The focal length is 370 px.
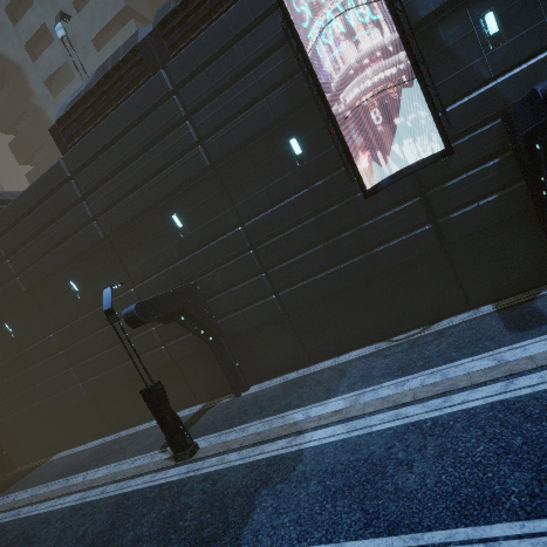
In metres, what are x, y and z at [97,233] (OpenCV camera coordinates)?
(-7.40, -1.59, 16.65)

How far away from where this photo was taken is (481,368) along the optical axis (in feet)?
26.1

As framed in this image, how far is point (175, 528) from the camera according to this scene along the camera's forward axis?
24.8 feet

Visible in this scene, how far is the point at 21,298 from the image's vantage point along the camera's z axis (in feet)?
64.2

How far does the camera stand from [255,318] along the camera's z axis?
47.9 feet

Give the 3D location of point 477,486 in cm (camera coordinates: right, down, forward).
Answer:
(287, 300, 483)

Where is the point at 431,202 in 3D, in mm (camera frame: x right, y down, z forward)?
(4888, -2151, 11542)

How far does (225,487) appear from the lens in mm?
8209

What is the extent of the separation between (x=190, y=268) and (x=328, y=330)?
6.02m

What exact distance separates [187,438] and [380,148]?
10671 mm

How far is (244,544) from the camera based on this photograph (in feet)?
19.8

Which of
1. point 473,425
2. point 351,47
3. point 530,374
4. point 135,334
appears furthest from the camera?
point 135,334

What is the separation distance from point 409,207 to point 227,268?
22.7ft

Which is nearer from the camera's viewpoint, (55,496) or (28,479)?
(55,496)

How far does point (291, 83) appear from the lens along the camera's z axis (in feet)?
41.1

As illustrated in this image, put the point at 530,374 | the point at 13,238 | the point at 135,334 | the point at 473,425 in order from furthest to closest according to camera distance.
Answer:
the point at 13,238 → the point at 135,334 → the point at 530,374 → the point at 473,425

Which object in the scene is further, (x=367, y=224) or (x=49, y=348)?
(x=49, y=348)

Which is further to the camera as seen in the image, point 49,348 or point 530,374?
point 49,348

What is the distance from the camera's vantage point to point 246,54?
1289cm

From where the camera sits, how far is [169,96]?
14327 mm

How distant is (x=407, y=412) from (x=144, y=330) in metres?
12.8

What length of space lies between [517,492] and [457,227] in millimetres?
8502

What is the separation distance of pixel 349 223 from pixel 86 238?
1146cm
